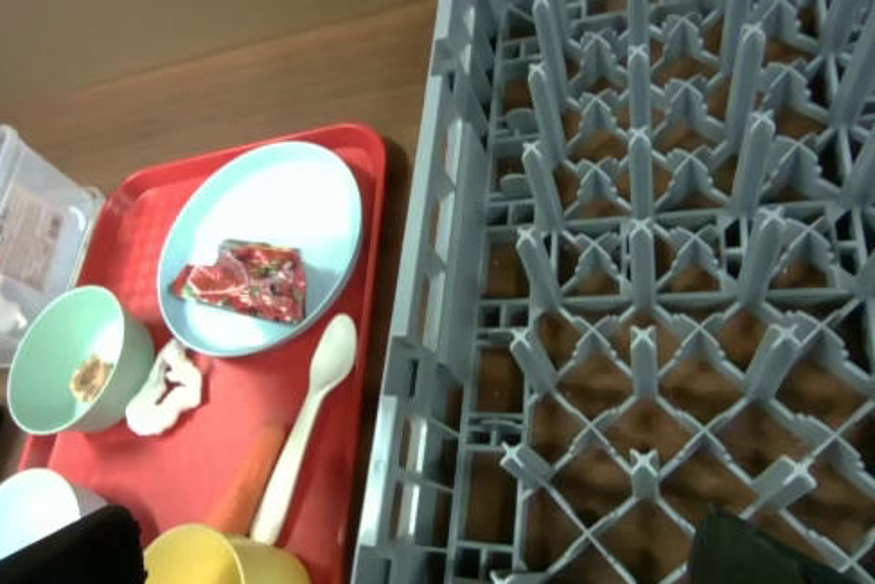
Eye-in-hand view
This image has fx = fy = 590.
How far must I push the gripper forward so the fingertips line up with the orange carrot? 208 millimetres
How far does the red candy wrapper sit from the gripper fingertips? 358 millimetres
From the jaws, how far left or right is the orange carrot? left 117 millimetres
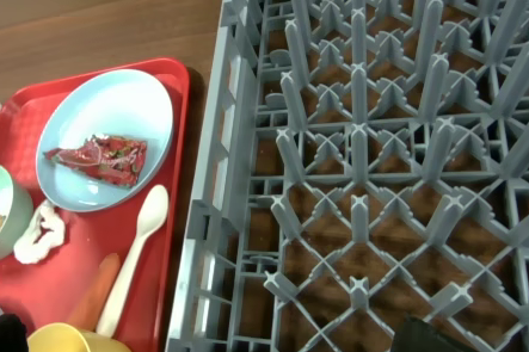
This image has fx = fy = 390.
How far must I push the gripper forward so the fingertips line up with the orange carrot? 212 millimetres
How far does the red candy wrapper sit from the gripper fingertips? 356 millimetres
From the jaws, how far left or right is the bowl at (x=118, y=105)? left 113 millimetres
